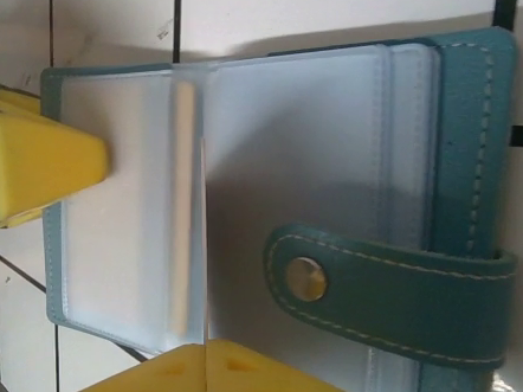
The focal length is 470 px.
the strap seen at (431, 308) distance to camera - 0.087 m
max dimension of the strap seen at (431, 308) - 0.047 m
